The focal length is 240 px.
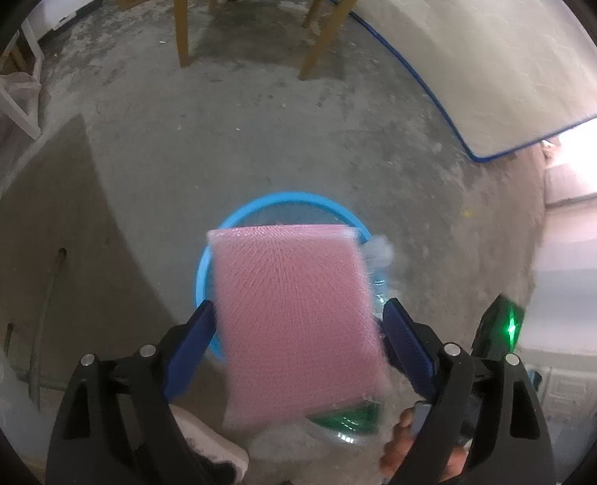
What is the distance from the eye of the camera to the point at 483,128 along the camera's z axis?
646mm

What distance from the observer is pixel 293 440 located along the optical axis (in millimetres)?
463

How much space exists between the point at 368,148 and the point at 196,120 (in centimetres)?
44.9

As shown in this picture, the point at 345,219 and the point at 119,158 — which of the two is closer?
the point at 345,219

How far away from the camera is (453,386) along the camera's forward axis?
49 millimetres

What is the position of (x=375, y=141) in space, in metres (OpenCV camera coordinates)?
(0.219, -0.288, 0.606)

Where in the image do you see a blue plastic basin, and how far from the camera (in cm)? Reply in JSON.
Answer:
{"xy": [284, 198], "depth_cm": 28.7}

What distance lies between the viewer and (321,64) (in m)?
0.584

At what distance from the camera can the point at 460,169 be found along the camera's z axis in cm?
73.6

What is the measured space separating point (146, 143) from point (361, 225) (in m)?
0.486

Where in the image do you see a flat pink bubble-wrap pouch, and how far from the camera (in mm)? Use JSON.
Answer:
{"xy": [296, 304], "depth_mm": 111}

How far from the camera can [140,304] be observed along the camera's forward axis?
0.398m

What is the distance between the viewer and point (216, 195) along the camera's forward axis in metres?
0.465

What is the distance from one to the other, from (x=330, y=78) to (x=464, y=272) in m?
0.785

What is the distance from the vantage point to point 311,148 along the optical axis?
21.32 inches

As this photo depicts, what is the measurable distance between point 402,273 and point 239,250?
1.872 feet

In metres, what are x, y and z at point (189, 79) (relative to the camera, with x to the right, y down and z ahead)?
(-0.285, -0.422, 0.460)

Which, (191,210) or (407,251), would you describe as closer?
(191,210)

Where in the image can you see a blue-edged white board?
[492,92]

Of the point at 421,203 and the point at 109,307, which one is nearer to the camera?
the point at 109,307
